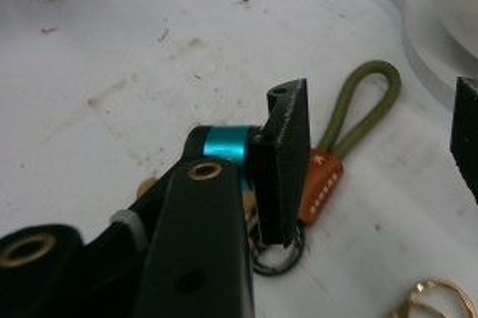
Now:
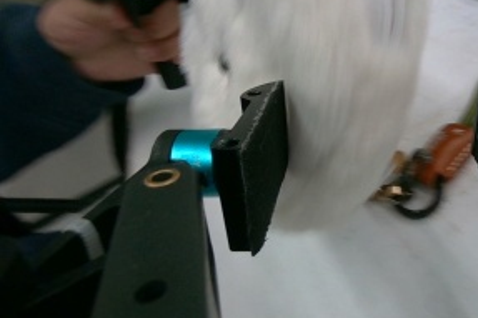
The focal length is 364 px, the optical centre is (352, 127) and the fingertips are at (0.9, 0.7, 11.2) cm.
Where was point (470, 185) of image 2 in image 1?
[335, 225]
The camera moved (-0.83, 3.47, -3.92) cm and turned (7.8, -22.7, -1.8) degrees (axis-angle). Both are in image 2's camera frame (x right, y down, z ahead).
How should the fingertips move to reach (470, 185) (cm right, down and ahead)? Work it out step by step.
In image 1: (335, 225)
Lens distortion: small
With the camera's turn undone = (335, 225) rotated by (-7.8, 22.7, 1.8) degrees = (483, 291)
Shift in y = 291 - 185 = 106 px
Pixels from centre = 291 - 127 = 164 px
Depth = (focal length · move down - pixels from centre · move ahead) / shift = (364 · 3.47 - 164 · (-3.92)) / 106 = (1263.08 - (-642.88)) / 106 = 1905.96 / 106 = 18.0 cm
Right of the camera = (x - centre x) · depth / focal length = (470 - 352) · 18.0 / 364 = 5.8 cm
Down from the camera = (y - centre y) · depth / focal length = (185 - 127) · 18.0 / 364 = 2.9 cm
From the fingertips = (right, down, depth) - fingertips = (5.8, 2.9, 18.0) - (0.9, 0.7, 11.2) = (4.9, 2.2, 6.8) cm
Between the fingers? no
